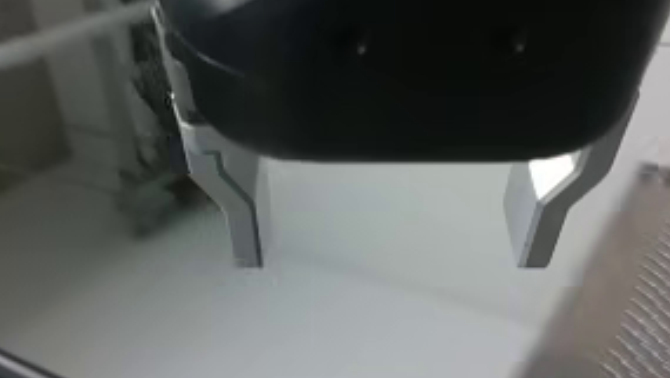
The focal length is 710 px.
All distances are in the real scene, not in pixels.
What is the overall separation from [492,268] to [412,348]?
0.857 feet

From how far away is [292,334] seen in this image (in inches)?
66.98

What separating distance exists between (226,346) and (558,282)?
2.539ft

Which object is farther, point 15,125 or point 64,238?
point 15,125

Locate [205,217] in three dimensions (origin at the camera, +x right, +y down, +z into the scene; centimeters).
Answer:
(-41.0, 9.0, 226.2)

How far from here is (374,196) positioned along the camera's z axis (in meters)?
1.745

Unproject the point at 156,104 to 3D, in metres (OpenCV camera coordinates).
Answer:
(-0.529, -0.250, 2.130)

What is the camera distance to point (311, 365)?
5.252ft

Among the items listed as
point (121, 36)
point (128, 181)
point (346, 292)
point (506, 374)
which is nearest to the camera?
point (506, 374)

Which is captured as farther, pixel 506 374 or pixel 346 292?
pixel 346 292

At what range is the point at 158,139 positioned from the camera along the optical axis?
2194mm

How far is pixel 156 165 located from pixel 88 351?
662 mm

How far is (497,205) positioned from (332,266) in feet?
1.764

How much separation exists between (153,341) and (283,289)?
354mm

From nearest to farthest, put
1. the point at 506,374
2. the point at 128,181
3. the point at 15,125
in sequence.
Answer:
the point at 506,374 < the point at 128,181 < the point at 15,125

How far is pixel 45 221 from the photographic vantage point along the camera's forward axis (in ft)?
7.598

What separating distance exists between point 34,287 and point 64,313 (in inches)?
7.08

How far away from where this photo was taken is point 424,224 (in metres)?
1.697

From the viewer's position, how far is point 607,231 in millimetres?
753

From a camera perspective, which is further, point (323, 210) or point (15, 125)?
point (15, 125)

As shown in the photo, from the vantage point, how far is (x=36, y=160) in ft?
8.517

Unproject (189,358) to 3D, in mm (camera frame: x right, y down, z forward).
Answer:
(-340, 395, 1655)

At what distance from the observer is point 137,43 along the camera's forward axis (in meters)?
2.025
